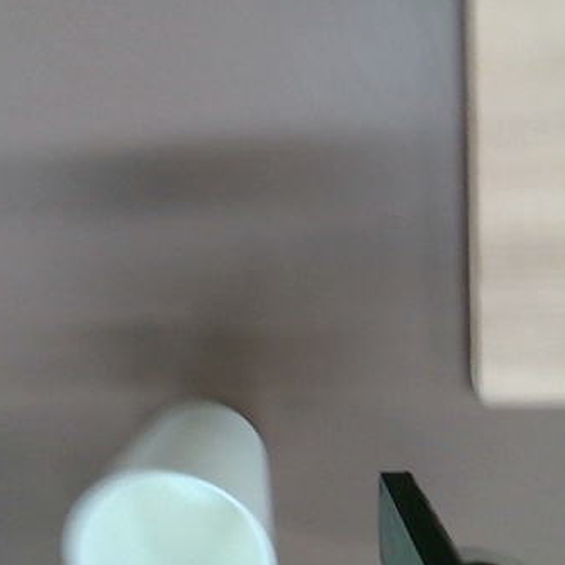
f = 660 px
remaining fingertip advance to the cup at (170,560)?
approximately 9.5 centimetres
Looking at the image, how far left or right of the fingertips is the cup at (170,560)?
1.2 centimetres to the left
